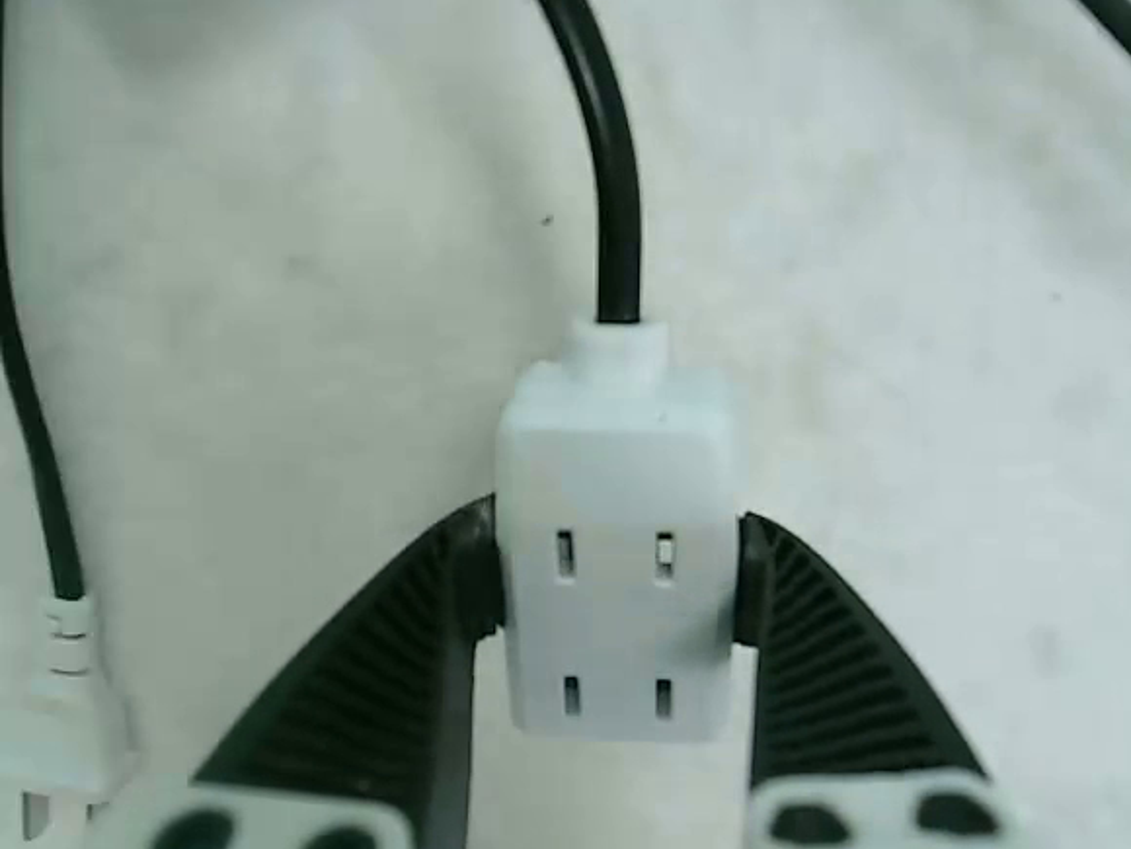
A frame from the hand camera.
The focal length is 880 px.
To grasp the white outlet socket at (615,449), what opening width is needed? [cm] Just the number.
3.3
